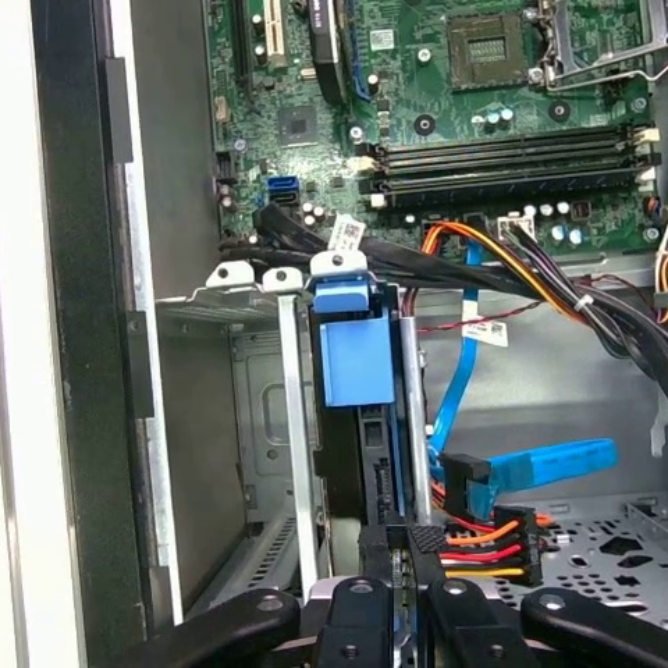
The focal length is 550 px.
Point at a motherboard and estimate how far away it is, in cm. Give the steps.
Pixel: (401, 114)
Edge pixels: (215, 127), (651, 127)
Apparent size = 651 - 215 = 436 px
True size ≈ 23.7 cm
Depth = focal length × true size / apparent size = 550 × 23.7 / 436 = 29.9 cm
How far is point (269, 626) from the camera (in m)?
0.097
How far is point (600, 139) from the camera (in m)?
0.296
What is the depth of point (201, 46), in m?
0.308
